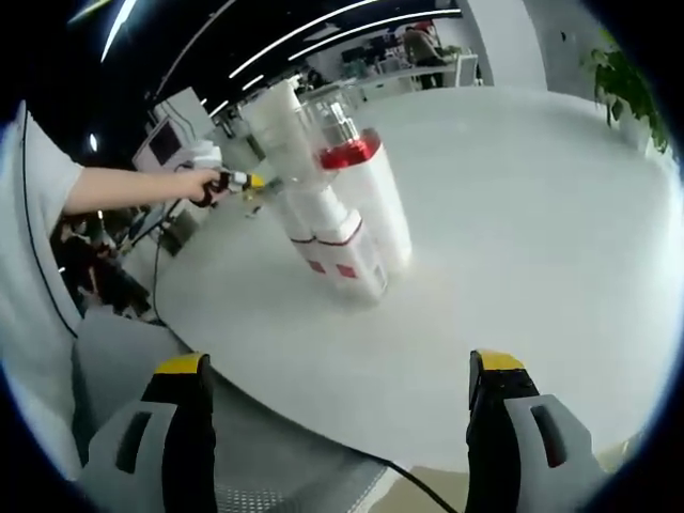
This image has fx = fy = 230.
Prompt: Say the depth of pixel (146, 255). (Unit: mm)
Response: 1366

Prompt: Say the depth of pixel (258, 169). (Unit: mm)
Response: 758

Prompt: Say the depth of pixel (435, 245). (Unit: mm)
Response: 217

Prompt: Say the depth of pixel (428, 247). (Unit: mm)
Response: 220

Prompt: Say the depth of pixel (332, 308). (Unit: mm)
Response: 219

